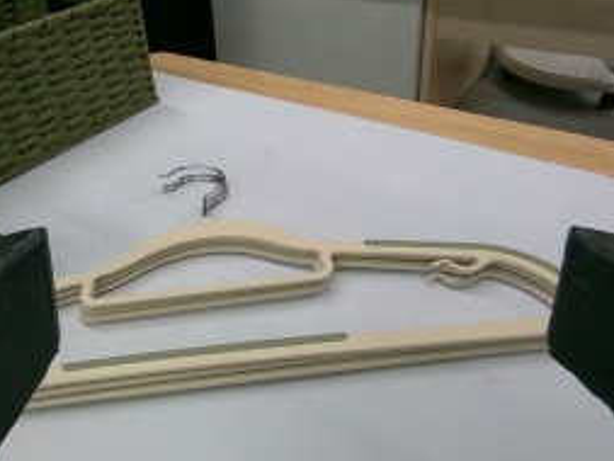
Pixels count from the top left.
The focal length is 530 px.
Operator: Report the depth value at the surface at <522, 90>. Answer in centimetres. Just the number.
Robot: 189.9
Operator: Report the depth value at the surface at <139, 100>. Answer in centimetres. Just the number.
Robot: 53.6
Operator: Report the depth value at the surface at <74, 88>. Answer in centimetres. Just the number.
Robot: 46.8
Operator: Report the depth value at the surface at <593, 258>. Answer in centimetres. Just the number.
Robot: 9.0
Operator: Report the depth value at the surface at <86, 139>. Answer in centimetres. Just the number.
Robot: 49.8
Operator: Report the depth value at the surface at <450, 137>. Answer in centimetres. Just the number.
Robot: 50.6
